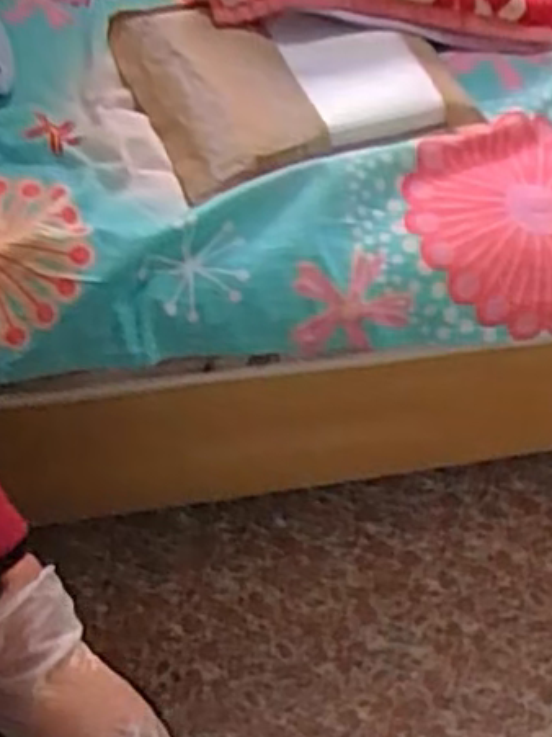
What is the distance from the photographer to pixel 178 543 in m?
1.170

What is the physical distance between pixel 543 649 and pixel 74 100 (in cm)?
76.1

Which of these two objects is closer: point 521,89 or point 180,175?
point 180,175

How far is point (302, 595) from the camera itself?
1.158 meters

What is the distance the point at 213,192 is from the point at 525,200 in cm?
24.6

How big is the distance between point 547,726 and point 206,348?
63.0cm

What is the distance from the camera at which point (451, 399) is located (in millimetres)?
1012

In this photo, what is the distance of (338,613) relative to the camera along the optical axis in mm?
1155

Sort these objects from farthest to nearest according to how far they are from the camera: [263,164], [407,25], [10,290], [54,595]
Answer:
1. [407,25]
2. [263,164]
3. [10,290]
4. [54,595]

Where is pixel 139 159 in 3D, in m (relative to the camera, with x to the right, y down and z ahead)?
(-0.103, -0.155, 0.815)

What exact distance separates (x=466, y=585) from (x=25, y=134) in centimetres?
69.4

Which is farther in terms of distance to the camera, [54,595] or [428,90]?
[428,90]

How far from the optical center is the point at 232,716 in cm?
107.2

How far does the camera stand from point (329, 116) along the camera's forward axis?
867mm

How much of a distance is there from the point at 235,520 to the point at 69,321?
519 millimetres

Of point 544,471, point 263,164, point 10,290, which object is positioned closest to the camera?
point 10,290

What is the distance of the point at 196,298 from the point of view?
29.89 inches

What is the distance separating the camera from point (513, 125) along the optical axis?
87.5cm

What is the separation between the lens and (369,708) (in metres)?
1.095

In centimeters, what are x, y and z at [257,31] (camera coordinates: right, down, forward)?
(-1.5, -26.5, 87.6)

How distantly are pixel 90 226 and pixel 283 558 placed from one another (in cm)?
55.0

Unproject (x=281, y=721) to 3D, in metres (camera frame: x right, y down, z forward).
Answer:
(0.006, 0.377, 1.077)

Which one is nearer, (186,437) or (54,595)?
(54,595)
